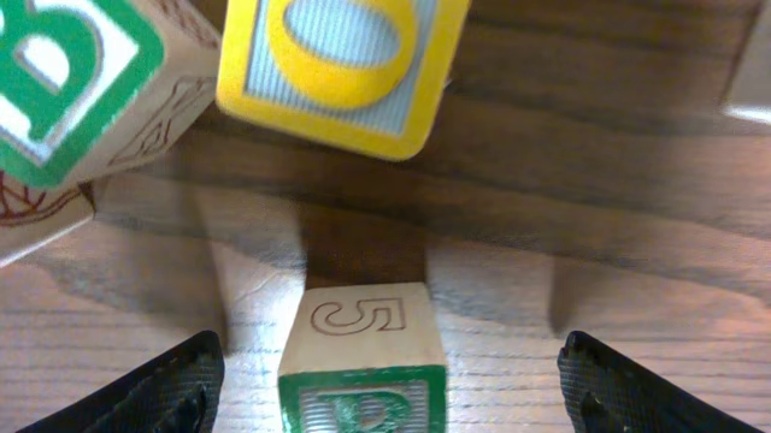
(1) Compute the distance from the fingertips to the cube @ (363, 371).
a. 30 millimetres
b. 114 millimetres
c. 46 millimetres
d. 73 millimetres
Solution: a
